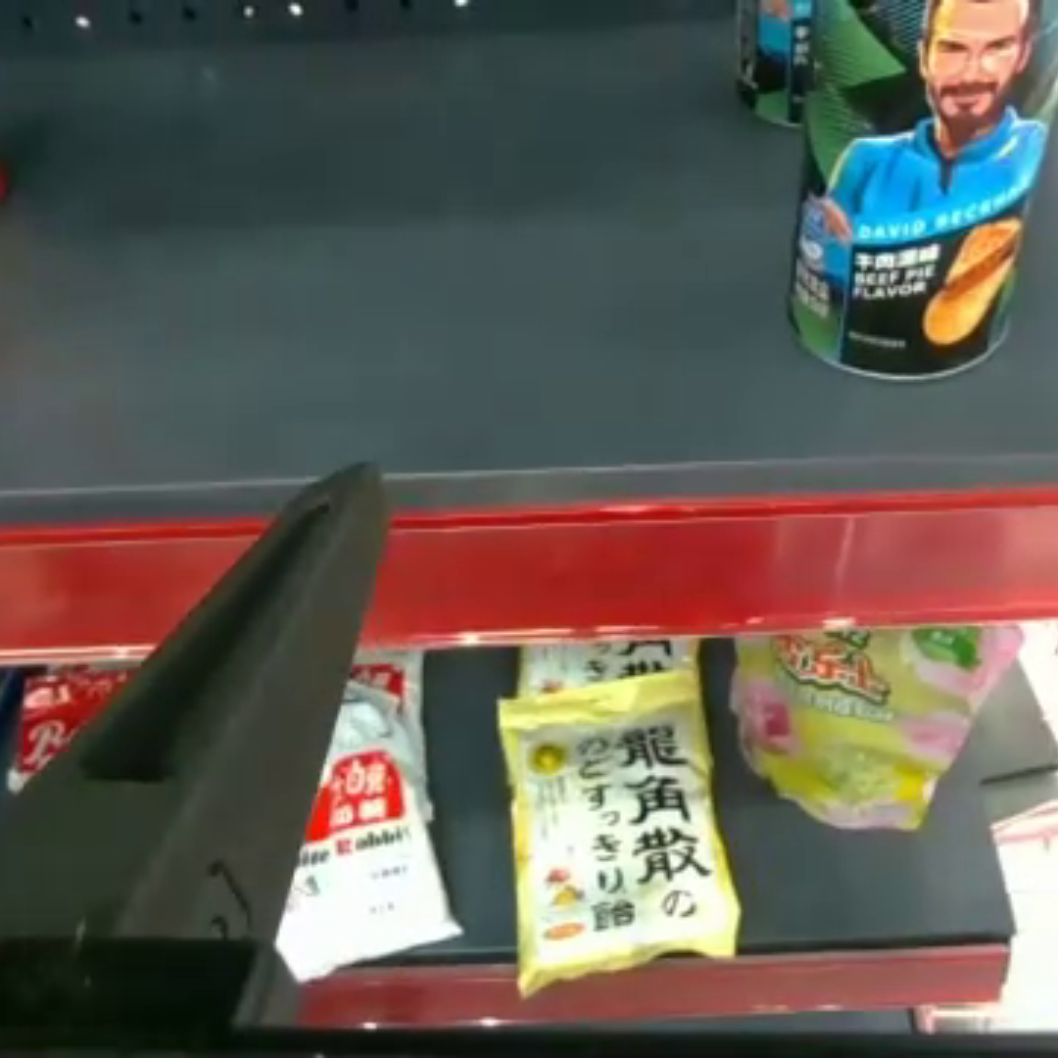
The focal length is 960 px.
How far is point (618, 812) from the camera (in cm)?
60.9
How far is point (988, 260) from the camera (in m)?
0.266
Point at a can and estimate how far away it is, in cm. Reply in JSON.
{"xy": [938, 72], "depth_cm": 21.8}
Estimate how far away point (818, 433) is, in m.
0.281
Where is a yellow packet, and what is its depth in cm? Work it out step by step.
Position in the image: (618, 856)
Edges: (584, 689), (633, 964)
Apparent span = √((633 − 584)² + (964 − 689)²) = 279 px
True span ≈ 17.6 cm
Depth = focal length × true span / apparent span = 960 × 17.6 / 279 = 60.6 cm
